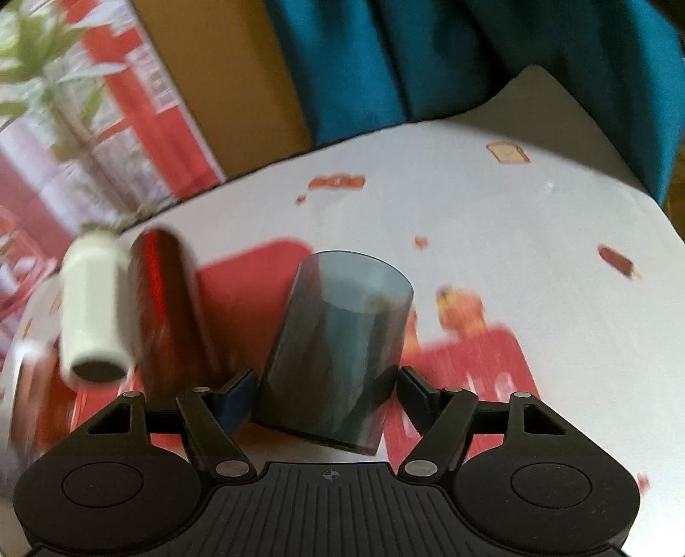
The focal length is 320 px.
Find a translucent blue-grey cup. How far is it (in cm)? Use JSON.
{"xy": [343, 343], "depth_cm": 11.2}
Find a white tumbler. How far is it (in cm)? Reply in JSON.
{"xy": [92, 309], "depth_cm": 19.6}
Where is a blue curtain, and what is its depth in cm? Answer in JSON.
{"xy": [471, 56], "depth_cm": 24.4}
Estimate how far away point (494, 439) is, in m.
0.123
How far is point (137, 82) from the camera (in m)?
0.370
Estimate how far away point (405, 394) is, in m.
0.115
